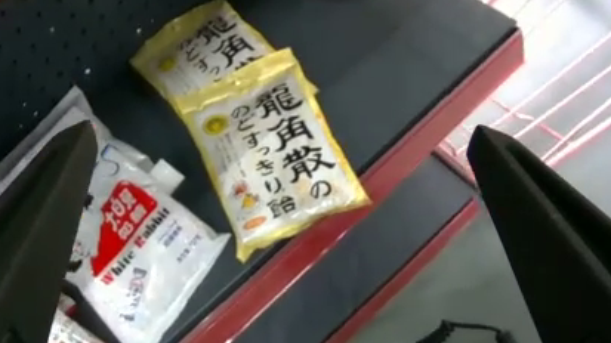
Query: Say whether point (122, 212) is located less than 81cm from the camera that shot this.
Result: Yes.
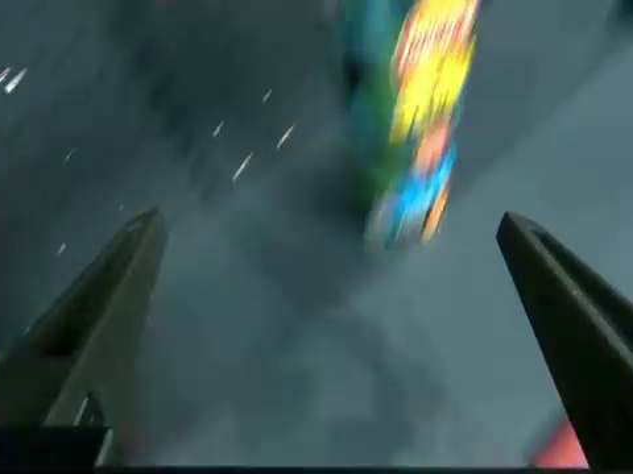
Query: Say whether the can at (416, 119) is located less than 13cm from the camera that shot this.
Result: No.
